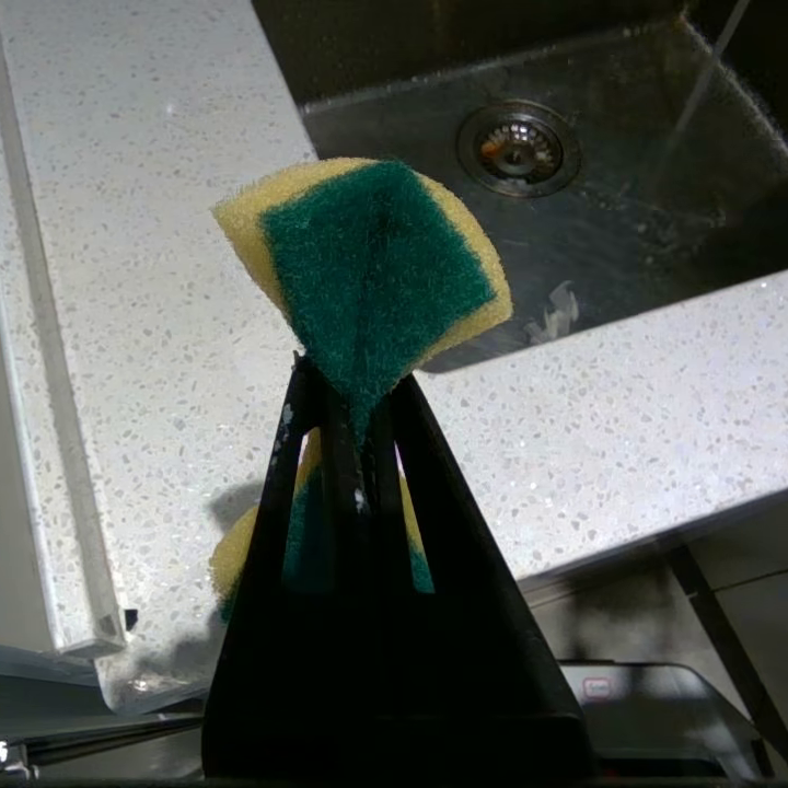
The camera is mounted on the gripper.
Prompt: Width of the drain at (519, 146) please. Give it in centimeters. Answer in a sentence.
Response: The drain at (519, 146) is approximately 11 cm in width.

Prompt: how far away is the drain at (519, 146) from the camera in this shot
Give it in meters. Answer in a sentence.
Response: In this image, the depth of the drain at (519, 146) is roughly 0.66 m.

